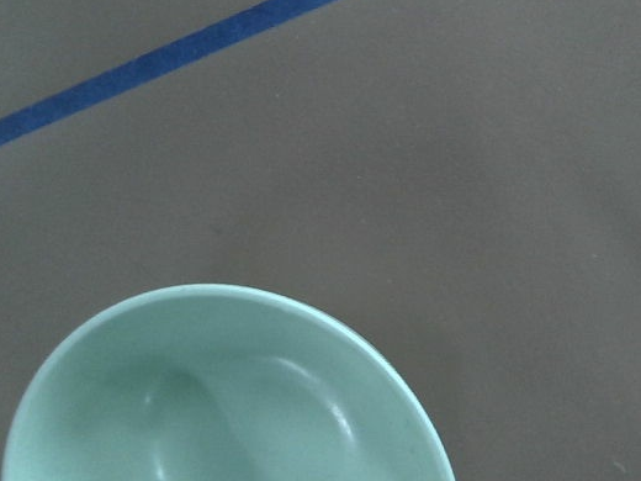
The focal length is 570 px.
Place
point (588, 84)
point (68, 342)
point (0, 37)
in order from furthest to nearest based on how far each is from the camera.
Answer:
point (0, 37) → point (588, 84) → point (68, 342)

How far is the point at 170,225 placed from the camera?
0.220m

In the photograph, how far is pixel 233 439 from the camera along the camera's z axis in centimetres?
20.5

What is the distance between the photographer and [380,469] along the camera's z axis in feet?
0.632

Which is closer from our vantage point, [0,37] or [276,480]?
[276,480]

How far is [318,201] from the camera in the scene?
208mm

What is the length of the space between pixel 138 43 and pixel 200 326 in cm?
11.3

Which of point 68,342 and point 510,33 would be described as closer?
point 68,342

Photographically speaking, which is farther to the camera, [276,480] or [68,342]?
[276,480]

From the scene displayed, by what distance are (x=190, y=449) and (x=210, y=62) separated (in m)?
0.142

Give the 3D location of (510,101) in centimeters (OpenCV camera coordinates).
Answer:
(6.5, -4.7, 19.4)

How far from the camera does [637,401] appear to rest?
190 millimetres

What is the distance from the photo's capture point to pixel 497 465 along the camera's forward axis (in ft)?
0.655

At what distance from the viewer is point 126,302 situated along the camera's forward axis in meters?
0.162

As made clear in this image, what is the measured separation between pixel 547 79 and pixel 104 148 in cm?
16.5

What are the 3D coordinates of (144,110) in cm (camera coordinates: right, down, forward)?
(-6.7, -5.0, 22.0)

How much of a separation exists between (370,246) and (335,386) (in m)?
0.051

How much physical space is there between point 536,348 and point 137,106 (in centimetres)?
17.2

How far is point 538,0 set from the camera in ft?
0.625

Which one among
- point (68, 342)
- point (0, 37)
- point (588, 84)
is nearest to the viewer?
point (68, 342)

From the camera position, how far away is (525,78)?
7.57 inches

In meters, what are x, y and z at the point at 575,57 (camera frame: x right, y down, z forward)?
(0.085, -0.061, 0.189)
